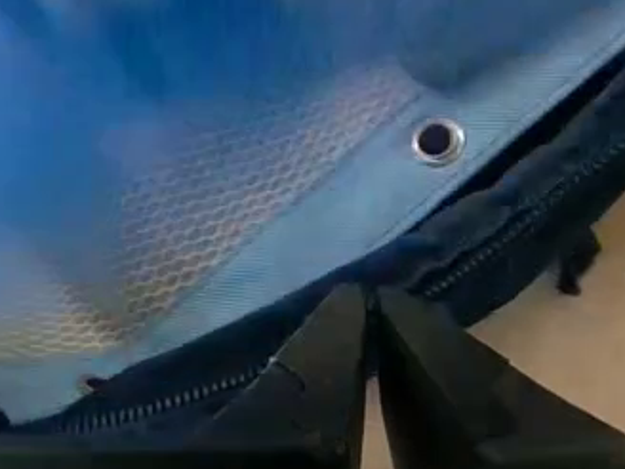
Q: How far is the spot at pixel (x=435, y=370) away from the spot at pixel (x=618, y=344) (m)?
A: approximately 0.100m
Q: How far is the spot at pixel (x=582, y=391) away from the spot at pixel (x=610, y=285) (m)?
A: approximately 0.028m
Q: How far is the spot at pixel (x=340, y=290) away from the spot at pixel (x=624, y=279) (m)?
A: approximately 0.093m
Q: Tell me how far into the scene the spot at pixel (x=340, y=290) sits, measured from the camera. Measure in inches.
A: approximately 3.9in
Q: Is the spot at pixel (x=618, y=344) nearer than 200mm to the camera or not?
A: yes
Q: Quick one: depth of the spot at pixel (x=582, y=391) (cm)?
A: approximately 15.0cm
